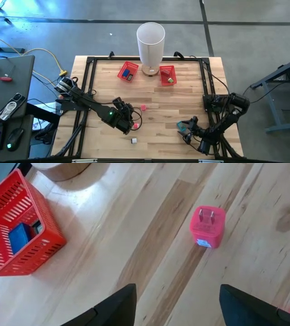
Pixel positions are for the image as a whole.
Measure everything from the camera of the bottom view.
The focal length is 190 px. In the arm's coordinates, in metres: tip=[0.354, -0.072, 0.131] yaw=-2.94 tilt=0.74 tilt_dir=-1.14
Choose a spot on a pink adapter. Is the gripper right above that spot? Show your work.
Pink adapter: pixel (207, 227)
Going straight down, the gripper lands at: (189, 314)
Error right in the picture ≈ 0.027 m
Error up in the picture ≈ 0.084 m
Picture right, in the arm's axes = (cos(yaw), sin(yaw)) = (cos(-2.94), sin(-2.94)) = (-0.980, -0.200)
Picture up, in the arm's axes = (-sin(yaw), cos(yaw)) = (0.200, -0.980)
Move = error right * picture right + error up * picture up = 0.027 * (-0.980, -0.200) + 0.084 * (0.200, -0.980) = (-0.010, -0.088) m
Target = tip + move = (0.354, -0.072) + (-0.010, -0.088) = (0.344, -0.160) m
Length of the move = sqrt((-0.010)^2 + (-0.088)^2) = 0.089 m
Lined up (within 0.02 m)? 0.089 >= 0.02, so no
